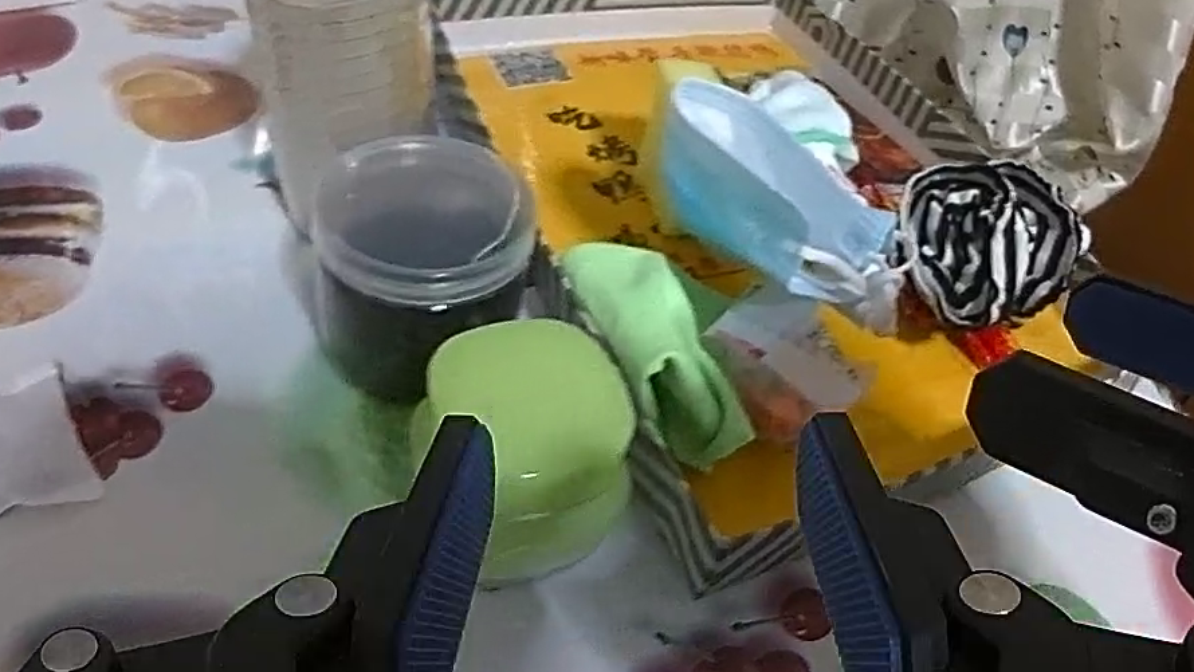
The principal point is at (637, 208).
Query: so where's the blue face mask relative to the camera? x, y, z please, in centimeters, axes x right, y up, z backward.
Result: (2.9, 1.3, -24.6)
